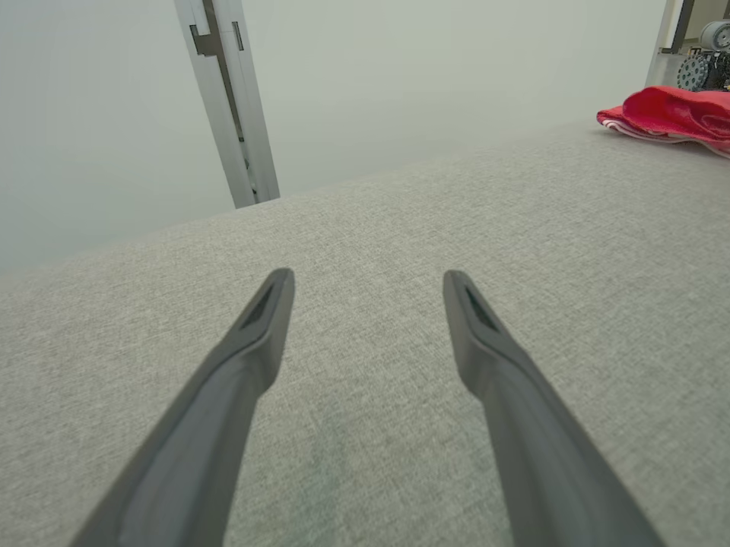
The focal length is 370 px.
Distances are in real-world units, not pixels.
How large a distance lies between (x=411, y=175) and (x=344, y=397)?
23.8cm

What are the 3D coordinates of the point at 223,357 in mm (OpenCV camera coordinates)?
(-29, 17, 75)

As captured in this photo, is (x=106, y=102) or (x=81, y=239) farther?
(x=81, y=239)

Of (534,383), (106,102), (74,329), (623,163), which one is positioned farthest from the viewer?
(106,102)

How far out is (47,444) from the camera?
0.126 meters

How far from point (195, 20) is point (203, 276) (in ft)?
1.422

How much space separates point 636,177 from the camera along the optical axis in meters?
0.275

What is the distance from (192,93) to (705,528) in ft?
1.986

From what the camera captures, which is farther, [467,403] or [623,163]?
[623,163]

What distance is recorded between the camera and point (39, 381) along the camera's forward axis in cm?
15.1

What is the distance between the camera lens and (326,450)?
0.120m

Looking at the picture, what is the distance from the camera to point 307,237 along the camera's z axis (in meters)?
0.234

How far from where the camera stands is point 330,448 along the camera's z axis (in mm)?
121

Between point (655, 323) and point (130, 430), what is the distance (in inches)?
8.26

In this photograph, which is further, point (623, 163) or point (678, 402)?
point (623, 163)

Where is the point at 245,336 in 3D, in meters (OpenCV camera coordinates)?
(-0.026, 0.014, 0.080)

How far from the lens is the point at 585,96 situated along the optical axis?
0.834m

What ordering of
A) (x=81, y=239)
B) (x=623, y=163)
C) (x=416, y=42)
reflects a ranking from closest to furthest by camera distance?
(x=623, y=163), (x=81, y=239), (x=416, y=42)

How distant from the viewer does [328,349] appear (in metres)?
0.154

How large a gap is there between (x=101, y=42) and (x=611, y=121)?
0.588 meters

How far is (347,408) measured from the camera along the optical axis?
0.132 meters

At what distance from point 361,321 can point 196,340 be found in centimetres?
7.4

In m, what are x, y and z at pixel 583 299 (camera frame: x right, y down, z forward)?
(0.098, 0.012, 0.169)
